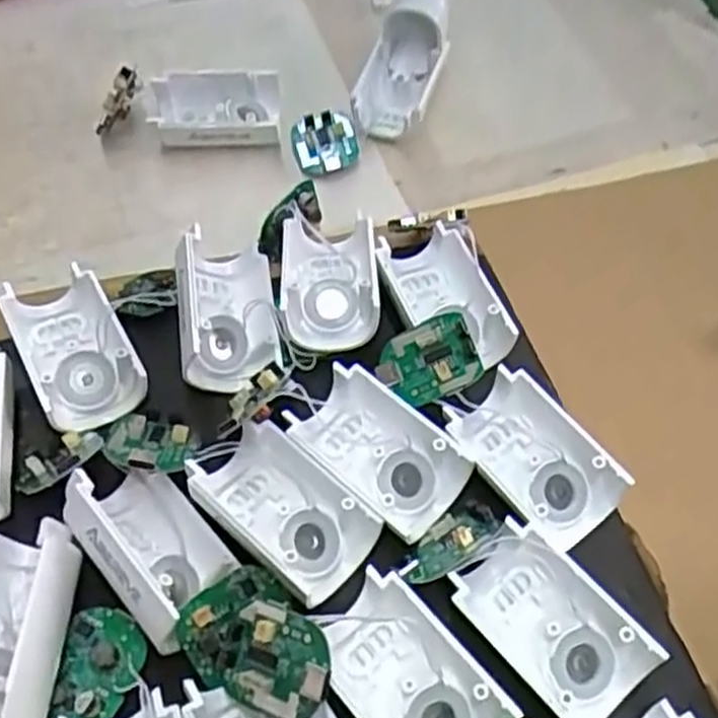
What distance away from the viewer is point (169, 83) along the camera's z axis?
0.380m

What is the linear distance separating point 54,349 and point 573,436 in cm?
18.8

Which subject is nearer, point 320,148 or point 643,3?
point 320,148

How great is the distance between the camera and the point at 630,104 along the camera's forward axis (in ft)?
1.315

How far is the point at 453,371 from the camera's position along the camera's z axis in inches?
10.74

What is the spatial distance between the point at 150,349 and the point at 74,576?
0.087 m

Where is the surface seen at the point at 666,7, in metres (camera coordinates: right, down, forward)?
(0.168, -0.192, 0.438)

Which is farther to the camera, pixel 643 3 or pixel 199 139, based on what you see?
pixel 643 3

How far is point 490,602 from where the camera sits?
25.3cm

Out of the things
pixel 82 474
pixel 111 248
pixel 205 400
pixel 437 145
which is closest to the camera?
pixel 82 474

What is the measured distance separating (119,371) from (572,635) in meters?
0.175

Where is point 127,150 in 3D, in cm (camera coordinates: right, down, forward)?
(-10.9, -9.8, 38.8)

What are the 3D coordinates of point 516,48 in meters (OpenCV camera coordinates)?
(0.079, -0.157, 0.407)

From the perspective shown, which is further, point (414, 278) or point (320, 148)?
point (320, 148)

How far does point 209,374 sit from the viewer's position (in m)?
0.291

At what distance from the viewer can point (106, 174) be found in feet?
1.275

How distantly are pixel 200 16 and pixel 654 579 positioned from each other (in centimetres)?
37.6

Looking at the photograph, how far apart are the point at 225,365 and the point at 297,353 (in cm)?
2.6

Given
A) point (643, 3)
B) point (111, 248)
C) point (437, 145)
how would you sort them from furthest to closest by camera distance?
point (643, 3) > point (437, 145) > point (111, 248)

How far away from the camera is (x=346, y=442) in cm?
28.2

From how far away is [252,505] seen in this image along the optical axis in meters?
0.269

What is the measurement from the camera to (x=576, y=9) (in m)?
0.436

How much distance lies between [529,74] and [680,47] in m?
0.087
